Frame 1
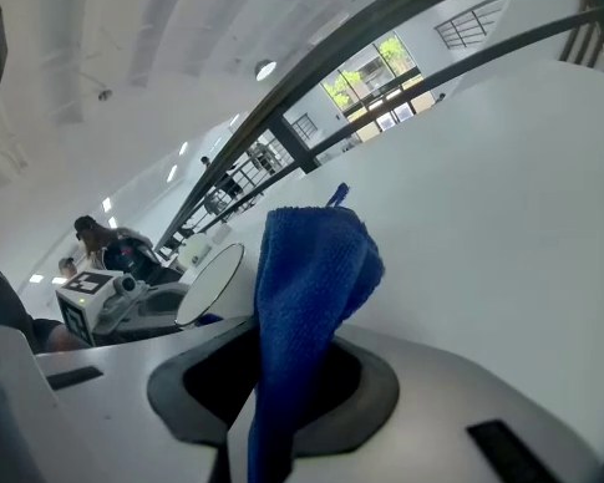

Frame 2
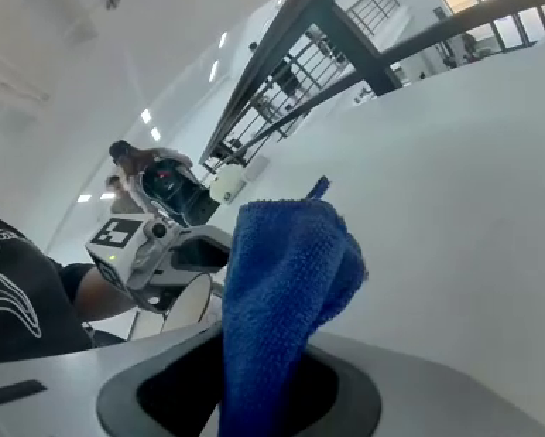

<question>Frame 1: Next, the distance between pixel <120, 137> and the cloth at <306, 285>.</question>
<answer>433.1 centimeters</answer>
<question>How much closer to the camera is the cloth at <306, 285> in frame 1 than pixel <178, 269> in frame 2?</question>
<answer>12.3 centimeters</answer>
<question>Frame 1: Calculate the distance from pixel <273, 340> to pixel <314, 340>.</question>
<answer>1.9 centimeters</answer>
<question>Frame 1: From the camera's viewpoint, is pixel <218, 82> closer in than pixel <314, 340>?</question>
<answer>No</answer>
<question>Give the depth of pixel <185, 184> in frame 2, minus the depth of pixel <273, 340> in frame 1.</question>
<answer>135.4 centimeters</answer>
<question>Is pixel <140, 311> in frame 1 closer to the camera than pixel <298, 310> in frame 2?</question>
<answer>No</answer>
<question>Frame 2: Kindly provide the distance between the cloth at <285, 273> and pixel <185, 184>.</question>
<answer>151.7 centimeters</answer>
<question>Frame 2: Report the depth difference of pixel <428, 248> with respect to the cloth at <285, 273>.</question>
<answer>6.4 centimeters</answer>
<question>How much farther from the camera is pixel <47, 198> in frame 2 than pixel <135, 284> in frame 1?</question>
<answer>212.0 centimeters</answer>
